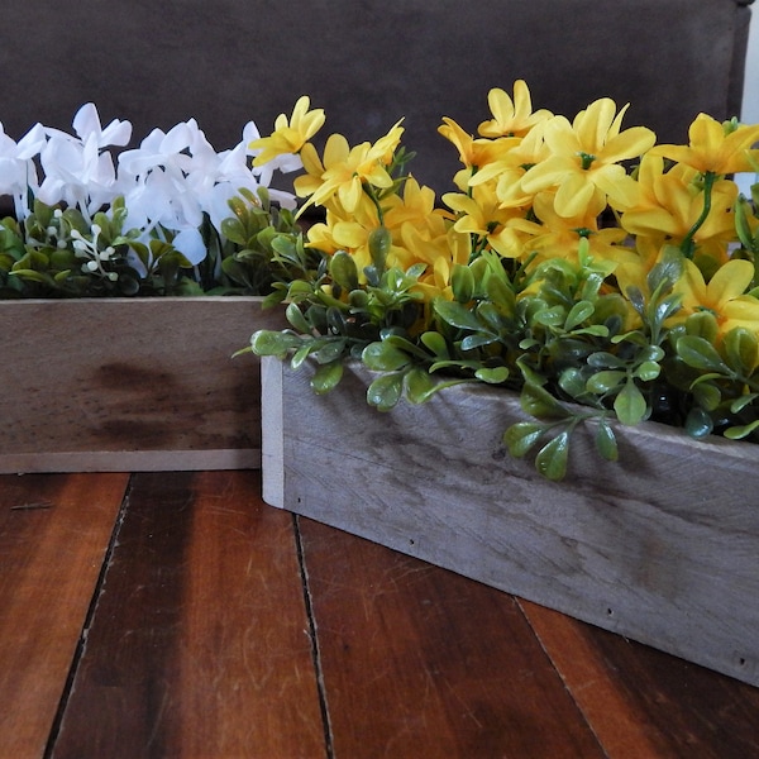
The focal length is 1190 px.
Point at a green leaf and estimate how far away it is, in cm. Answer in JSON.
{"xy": [701, 354], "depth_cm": 48.3}
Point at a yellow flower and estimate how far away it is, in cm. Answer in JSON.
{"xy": [588, 160], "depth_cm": 51.1}
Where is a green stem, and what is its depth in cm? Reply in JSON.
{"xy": [703, 214], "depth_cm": 50.4}
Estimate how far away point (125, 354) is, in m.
0.677
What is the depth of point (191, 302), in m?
0.669
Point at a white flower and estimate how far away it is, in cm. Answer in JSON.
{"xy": [82, 162], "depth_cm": 69.4}
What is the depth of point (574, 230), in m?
0.538
